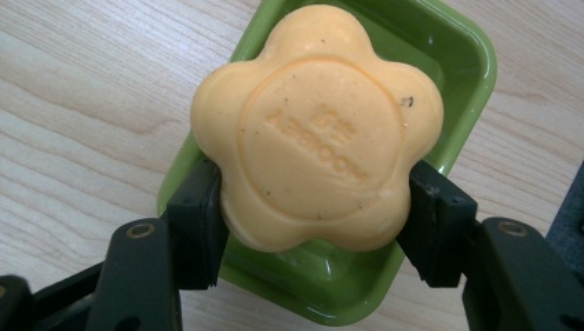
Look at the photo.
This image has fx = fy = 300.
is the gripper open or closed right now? open, fingers apart
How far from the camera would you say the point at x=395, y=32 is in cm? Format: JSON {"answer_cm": 13.4}
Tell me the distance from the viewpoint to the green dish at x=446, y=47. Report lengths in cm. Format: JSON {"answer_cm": 12.6}
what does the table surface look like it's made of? light wood or wood-look laminate
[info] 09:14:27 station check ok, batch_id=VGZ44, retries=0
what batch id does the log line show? the batch id in the log is VGZ44.
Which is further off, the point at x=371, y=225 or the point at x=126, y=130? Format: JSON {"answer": "point at x=126, y=130"}
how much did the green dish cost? can't tell from the photo
